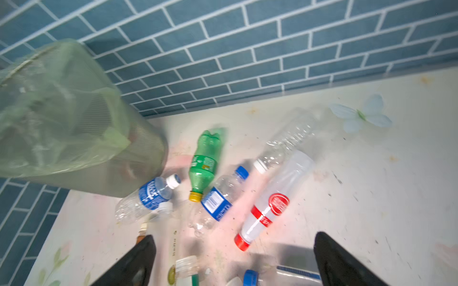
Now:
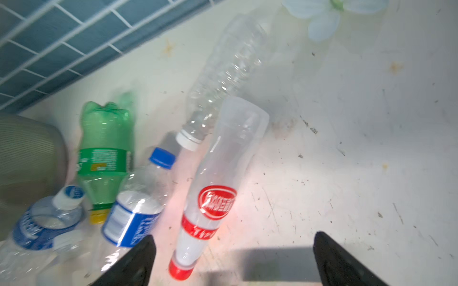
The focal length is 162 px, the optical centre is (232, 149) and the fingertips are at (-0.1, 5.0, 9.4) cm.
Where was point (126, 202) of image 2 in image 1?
[220, 191]
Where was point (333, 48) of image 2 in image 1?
[357, 138]
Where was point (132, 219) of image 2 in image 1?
[222, 202]
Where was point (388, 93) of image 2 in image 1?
[387, 172]
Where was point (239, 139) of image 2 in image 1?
[298, 173]
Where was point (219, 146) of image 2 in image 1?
[286, 174]
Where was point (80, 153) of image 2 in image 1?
[197, 157]
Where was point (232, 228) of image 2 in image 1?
[277, 228]
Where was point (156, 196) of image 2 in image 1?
[233, 195]
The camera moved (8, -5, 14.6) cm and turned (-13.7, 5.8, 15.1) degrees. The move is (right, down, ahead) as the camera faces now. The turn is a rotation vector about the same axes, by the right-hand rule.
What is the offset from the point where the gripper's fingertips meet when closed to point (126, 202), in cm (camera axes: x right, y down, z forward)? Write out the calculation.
Same point in image 1: (220, 191)
Lens distortion: small
Corrected for the turn = (220, 191) rotated by (13.7, -5.8, -15.1) degrees = (210, 156)
Shift in x = 210 − 126 = 84 px
Pixels from centre = 210 − 232 = -22 px
Depth = (focal length × move right − pixels from centre × move ahead) ÷ shift = (162 × 8 − (-22) × 14.6) ÷ 84 = (1296 − (-321.2)) ÷ 84 = 1617.2 ÷ 84 = 19.3 cm
Right of the camera ≈ -12.7 cm
Down from the camera ≈ 5.9 cm
Offset = (right, down, depth) − fingertips = (-12.7, 5.9, 19.3) − (-0.1, 5.0, 9.4) = (-12.6, 0.9, 9.9) cm
Between the fingers? no
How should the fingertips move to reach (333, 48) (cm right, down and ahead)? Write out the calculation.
Same point in image 1: (357, 138)
Lens distortion: small, but non-square pixels can throw off triangulation
Depth ≈ 19.8 cm
Right of the camera ≈ 12.3 cm
Down from the camera ≈ -11.7 cm
Offset = (right, down, depth) − fingertips = (12.3, -11.7, 19.8) − (-0.1, 5.0, 9.4) = (12.4, -16.7, 10.4) cm
Between the fingers? no
